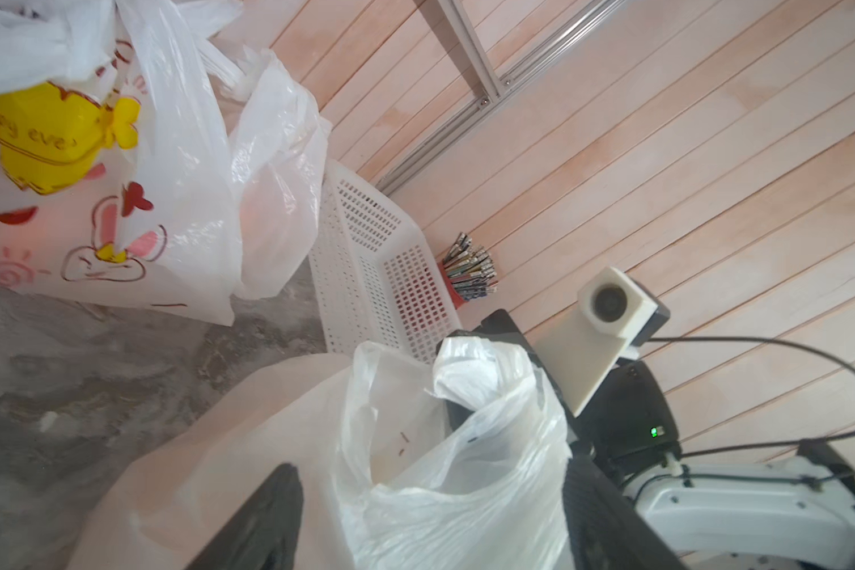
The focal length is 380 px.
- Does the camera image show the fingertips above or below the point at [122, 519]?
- The fingertips appear above the point at [122, 519] in the camera image.
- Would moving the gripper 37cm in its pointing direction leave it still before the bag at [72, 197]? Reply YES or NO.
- NO
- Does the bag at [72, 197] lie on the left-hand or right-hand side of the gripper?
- The bag at [72, 197]? left.
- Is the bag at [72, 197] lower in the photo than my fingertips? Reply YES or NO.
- NO.
